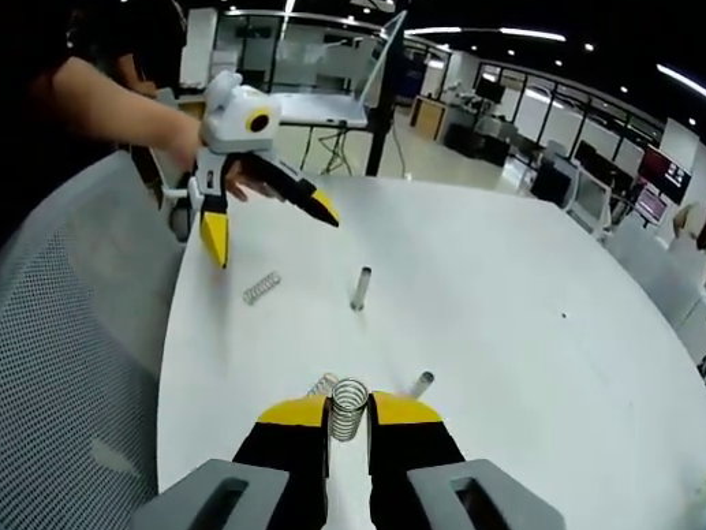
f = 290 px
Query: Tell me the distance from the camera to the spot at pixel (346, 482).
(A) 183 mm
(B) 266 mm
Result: A
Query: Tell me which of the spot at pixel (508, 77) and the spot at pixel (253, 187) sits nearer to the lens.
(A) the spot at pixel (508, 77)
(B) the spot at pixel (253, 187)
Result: B
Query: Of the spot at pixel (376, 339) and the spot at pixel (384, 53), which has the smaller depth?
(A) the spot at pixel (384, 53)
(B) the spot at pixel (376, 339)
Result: B
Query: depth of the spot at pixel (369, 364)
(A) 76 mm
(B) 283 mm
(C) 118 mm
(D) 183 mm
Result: B
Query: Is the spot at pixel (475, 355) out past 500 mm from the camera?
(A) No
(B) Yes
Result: A
